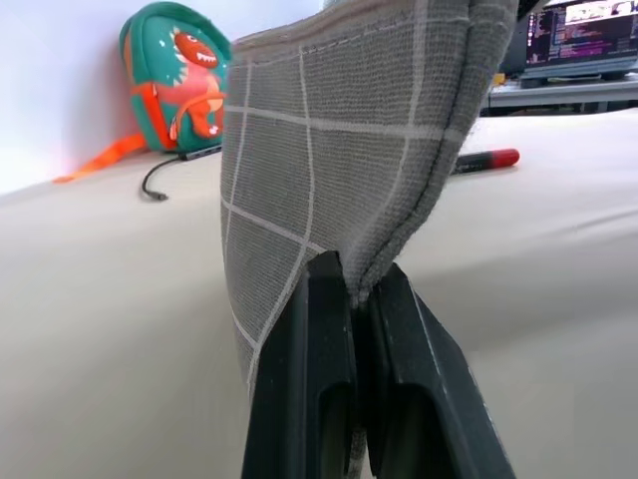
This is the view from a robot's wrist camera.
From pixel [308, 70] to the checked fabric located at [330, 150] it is 25 mm.
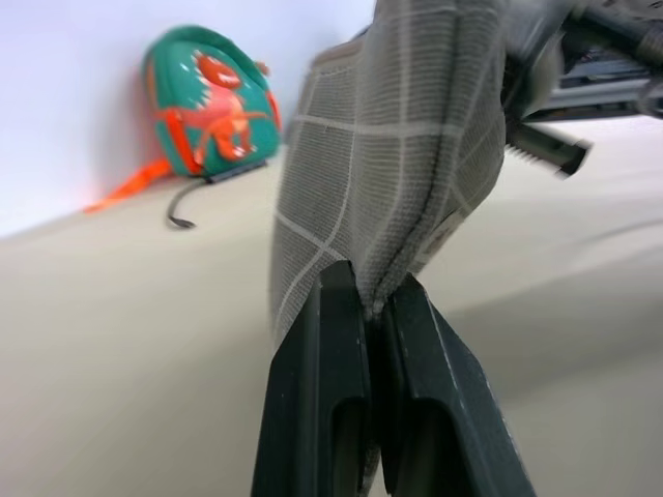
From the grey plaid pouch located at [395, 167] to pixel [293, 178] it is 83 mm.
